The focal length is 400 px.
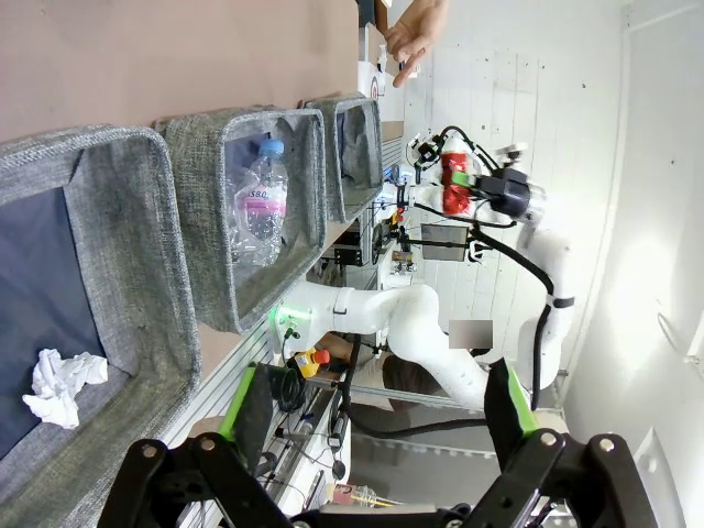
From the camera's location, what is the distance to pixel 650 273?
88.58 inches

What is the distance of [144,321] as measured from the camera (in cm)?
31.6

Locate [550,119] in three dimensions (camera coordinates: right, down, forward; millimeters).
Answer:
(1607, -1247, 2871)

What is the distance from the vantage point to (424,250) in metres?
2.683

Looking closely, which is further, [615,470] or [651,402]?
[651,402]

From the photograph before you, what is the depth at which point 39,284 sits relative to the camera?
223mm

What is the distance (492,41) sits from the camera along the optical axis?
2776mm

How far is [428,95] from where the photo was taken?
3.111 meters

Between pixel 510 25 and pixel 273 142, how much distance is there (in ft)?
10.372

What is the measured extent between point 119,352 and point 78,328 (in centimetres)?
5.0

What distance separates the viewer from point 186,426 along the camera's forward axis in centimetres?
62.9

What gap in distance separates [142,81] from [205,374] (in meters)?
0.345

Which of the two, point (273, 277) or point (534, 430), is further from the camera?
point (273, 277)

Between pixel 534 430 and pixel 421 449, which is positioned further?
pixel 421 449

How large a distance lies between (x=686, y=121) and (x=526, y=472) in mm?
2794

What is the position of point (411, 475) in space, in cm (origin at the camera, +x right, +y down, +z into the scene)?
(43.2, 160.5, 280.4)

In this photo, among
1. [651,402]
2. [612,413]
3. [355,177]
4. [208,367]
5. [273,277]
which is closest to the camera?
[208,367]

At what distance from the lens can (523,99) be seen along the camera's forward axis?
288.7cm

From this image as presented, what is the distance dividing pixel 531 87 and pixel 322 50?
9.240 ft

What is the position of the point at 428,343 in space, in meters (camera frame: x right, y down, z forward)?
(0.159, 0.164, 0.862)

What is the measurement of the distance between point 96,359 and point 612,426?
3.340m

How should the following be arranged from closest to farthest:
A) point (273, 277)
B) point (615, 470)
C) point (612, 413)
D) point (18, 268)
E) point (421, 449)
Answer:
1. point (615, 470)
2. point (18, 268)
3. point (273, 277)
4. point (612, 413)
5. point (421, 449)

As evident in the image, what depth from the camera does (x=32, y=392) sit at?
21.6cm
